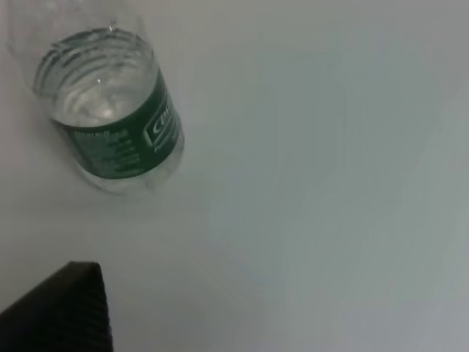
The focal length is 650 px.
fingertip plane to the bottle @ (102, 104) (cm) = 18.7
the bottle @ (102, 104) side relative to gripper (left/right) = left
